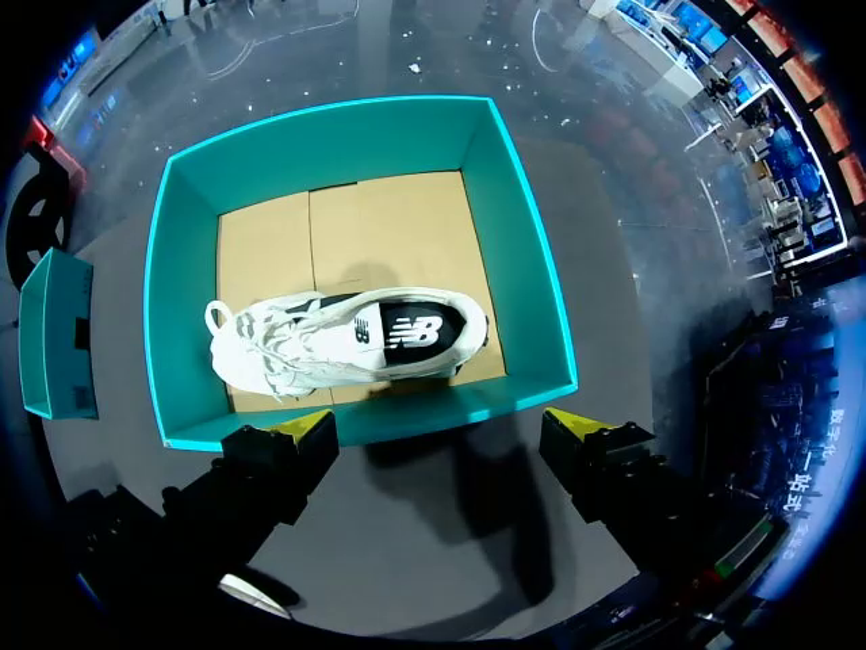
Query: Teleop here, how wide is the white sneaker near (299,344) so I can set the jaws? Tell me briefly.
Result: Looks like 2.9 inches.
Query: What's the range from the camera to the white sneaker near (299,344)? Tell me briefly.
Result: Close to 9.0 inches.
